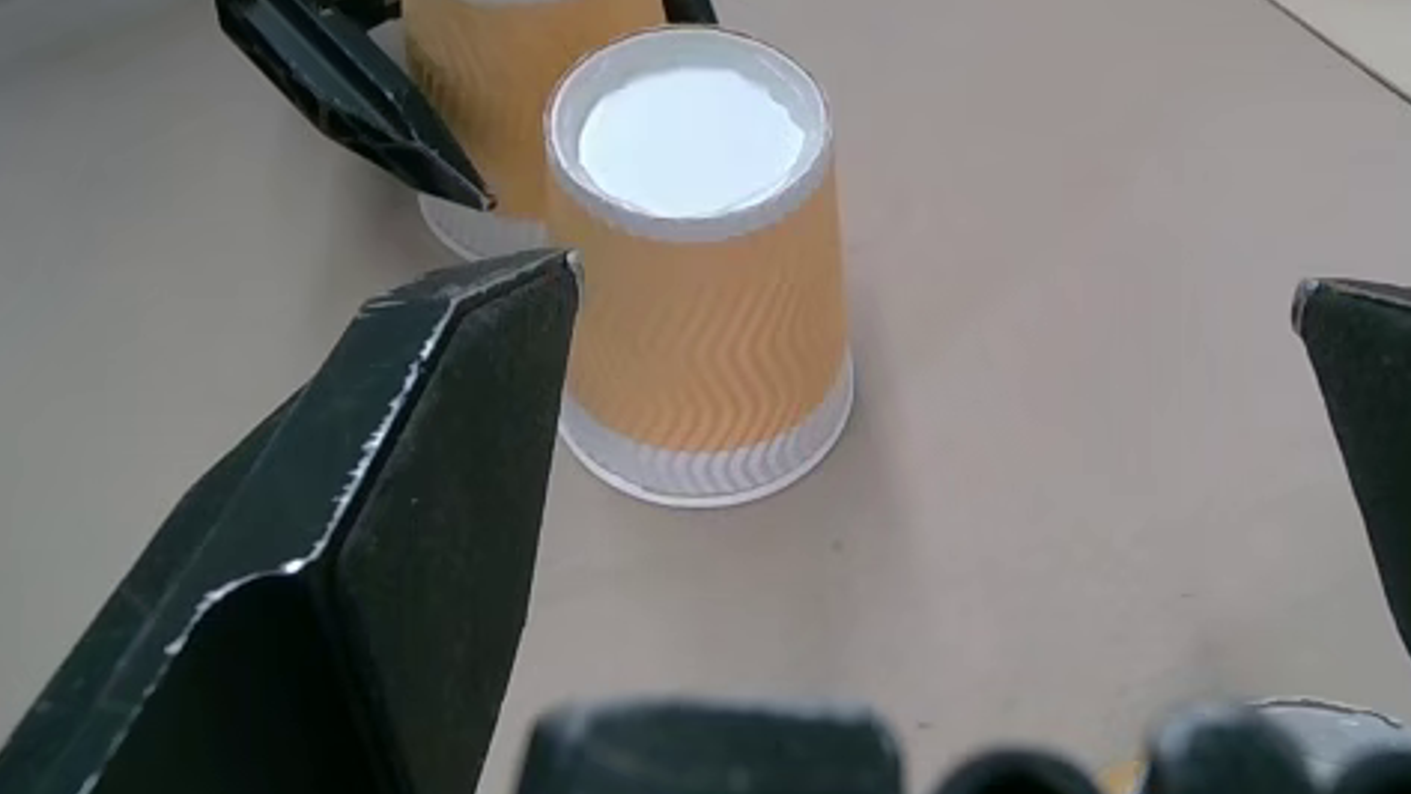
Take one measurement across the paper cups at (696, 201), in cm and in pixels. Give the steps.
Real span: about 10.6 cm
Edge pixels: (687, 23), (712, 509)
Span in pixels = sqrt((712 - 687)^2 + (509 - 23)^2) = 487 px
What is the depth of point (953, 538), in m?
0.26
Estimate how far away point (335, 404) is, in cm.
6.8
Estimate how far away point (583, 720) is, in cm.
5.2
